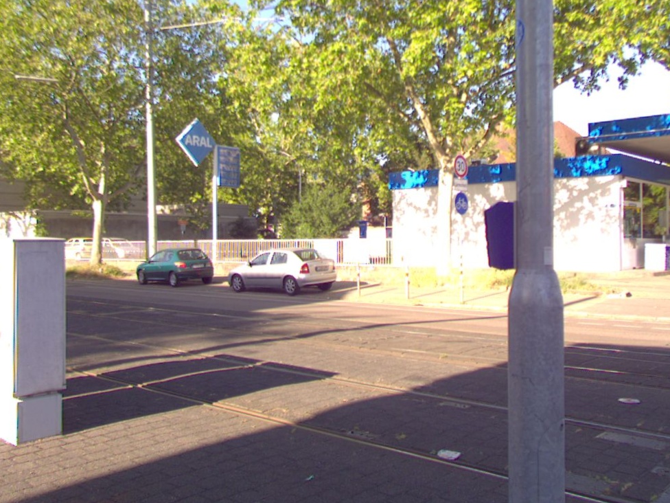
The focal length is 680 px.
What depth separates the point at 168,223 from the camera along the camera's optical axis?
5298 cm

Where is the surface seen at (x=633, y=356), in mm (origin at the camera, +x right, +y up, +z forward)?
(3520, -1198, 8010)

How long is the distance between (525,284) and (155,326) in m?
11.5

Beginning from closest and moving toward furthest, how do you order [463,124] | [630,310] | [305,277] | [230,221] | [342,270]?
[630,310] < [463,124] < [305,277] < [342,270] < [230,221]

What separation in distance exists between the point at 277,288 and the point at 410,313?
7.66m

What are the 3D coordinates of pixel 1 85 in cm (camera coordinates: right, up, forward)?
(-1401, 677, 2895)

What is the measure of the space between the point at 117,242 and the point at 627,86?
3325cm

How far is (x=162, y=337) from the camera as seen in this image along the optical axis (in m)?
10.1

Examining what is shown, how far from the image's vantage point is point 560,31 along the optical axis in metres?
1.87

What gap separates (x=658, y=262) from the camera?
23241 millimetres

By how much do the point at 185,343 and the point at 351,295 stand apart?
11.4 meters

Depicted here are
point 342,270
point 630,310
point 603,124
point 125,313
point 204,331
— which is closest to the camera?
point 204,331

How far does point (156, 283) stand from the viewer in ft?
87.8

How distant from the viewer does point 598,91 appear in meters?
20.0

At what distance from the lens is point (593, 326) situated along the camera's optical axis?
1241cm

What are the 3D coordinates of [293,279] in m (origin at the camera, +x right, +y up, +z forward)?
(-1.26, -0.83, 21.25)

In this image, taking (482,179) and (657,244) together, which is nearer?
(657,244)

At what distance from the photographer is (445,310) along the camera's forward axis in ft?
53.4

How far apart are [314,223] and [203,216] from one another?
64.5ft

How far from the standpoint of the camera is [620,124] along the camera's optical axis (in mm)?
22174

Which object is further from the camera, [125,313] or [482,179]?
[482,179]

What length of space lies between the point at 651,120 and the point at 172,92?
71.1 ft

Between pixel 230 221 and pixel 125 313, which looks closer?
pixel 125 313
